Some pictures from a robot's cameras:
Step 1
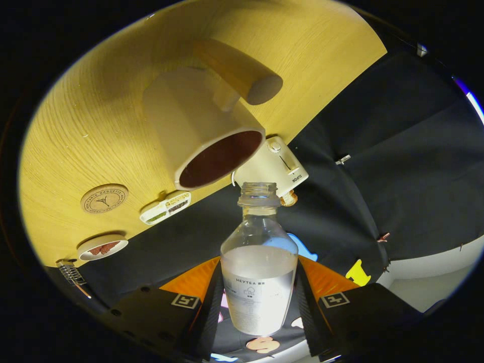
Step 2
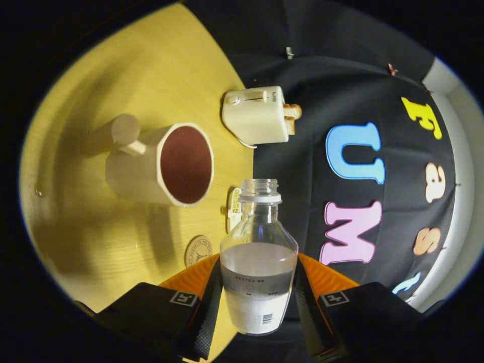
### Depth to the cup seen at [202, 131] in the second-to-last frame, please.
7.9cm

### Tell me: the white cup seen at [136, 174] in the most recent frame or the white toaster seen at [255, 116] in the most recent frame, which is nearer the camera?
the white cup

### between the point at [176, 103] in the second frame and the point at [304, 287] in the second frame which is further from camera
the point at [176, 103] in the second frame

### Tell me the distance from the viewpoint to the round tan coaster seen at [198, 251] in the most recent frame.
25.5cm

